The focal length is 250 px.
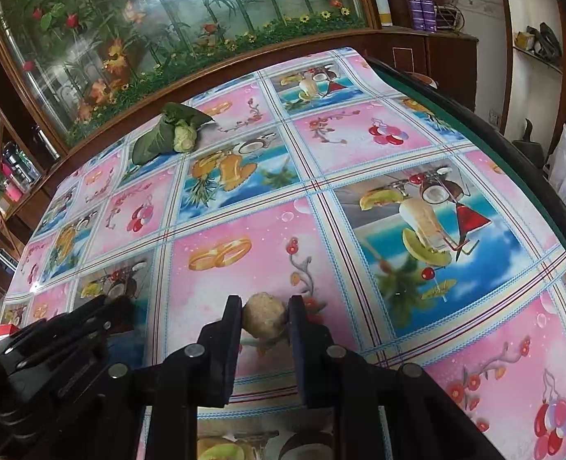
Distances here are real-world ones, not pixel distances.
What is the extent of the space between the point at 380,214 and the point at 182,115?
29.1cm

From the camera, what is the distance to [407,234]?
162 mm

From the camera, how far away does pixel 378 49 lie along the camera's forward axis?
957 millimetres

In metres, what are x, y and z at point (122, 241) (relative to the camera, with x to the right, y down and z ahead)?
(-0.179, 0.012, 0.243)

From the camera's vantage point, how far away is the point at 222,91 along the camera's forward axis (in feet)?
1.314

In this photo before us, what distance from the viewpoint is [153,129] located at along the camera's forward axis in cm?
35.3

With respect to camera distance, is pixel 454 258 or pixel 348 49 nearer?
pixel 454 258

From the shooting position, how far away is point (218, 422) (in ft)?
0.364

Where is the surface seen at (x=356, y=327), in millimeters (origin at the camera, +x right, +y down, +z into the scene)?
(43, 55, 133)

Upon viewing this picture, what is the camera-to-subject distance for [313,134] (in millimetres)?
276

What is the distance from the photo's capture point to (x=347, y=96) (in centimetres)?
33.0

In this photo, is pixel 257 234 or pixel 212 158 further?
pixel 212 158

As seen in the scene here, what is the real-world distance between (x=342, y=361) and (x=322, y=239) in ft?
0.383

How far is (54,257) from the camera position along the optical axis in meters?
0.281

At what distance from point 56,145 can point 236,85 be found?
135.5 cm

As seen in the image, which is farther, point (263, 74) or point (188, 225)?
point (263, 74)

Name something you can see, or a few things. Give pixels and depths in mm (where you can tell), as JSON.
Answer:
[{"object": "red box", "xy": [3, 331]}, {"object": "round tan fruit", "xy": [264, 317], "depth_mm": 110}]

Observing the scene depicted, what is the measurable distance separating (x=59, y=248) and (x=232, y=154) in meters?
0.324
